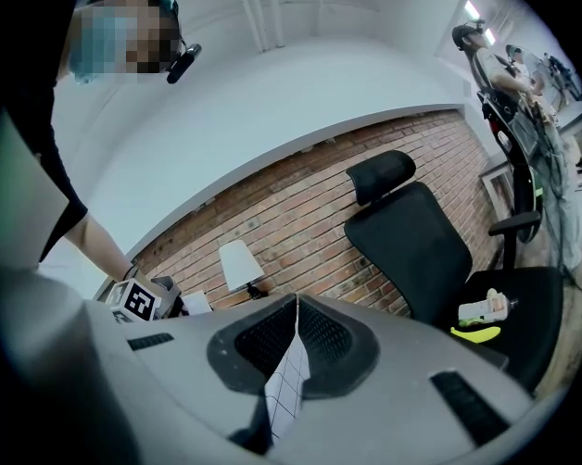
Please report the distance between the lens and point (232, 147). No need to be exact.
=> 592 mm
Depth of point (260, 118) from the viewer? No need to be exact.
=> 601 mm
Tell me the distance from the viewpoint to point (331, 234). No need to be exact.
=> 638 mm
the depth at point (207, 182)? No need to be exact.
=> 584 mm
